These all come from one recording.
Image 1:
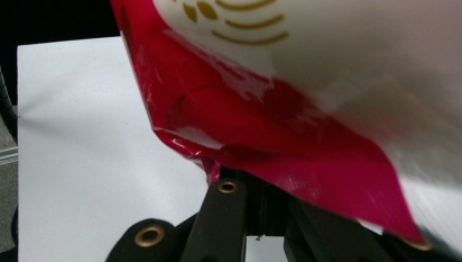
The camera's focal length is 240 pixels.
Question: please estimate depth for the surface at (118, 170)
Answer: About 19.5cm.

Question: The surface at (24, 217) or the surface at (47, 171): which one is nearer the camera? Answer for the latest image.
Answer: The surface at (24, 217).

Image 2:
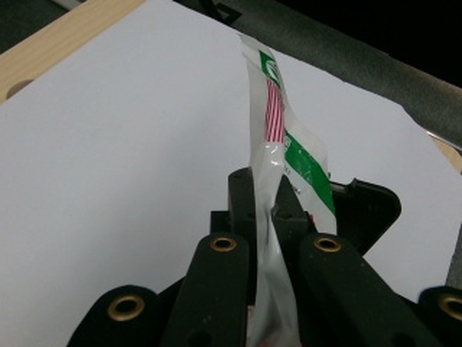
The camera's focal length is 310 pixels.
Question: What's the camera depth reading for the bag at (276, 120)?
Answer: About 10.4cm.

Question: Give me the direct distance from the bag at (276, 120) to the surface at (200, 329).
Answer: About 7.2cm.

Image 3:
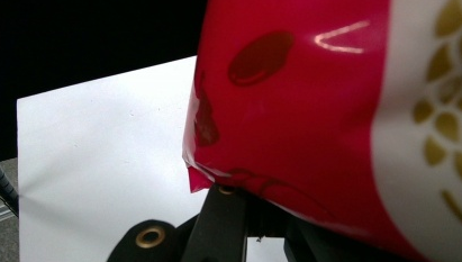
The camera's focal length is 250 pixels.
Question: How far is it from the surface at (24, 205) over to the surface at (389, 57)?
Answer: About 25.7cm.

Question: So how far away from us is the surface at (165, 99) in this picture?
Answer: About 31.7cm.

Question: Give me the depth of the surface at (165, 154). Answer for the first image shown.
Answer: About 21.1cm.

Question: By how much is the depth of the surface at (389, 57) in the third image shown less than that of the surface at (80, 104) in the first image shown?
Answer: 20.5cm.

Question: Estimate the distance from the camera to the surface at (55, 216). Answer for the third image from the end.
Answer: About 16.3cm.

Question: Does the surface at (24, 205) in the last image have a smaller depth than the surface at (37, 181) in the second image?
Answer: Yes.

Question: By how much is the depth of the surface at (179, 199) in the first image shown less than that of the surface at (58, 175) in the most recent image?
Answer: 3.8cm.

